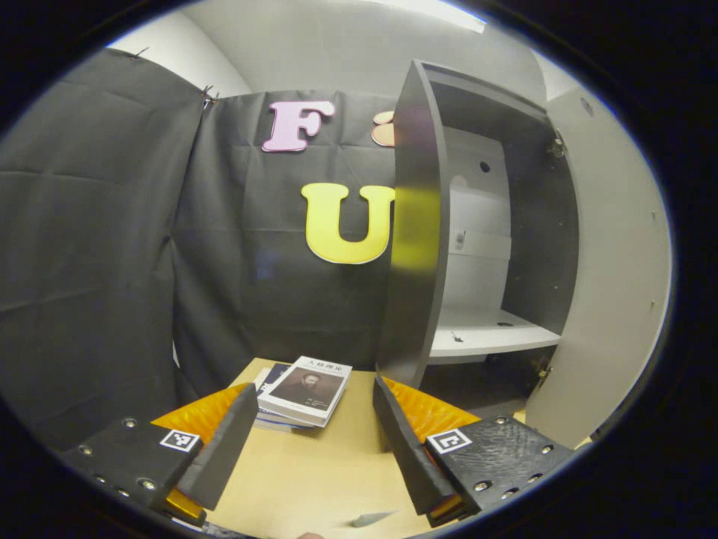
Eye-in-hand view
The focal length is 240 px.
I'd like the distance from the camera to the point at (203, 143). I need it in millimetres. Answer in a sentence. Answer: The depth is 707 mm.
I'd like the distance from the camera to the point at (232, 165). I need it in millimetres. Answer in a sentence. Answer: The depth is 751 mm.
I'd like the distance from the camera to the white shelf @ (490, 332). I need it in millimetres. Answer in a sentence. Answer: The depth is 443 mm.
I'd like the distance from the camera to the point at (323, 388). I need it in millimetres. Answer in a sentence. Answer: The depth is 525 mm.
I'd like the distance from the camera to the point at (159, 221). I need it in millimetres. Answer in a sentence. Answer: The depth is 667 mm.
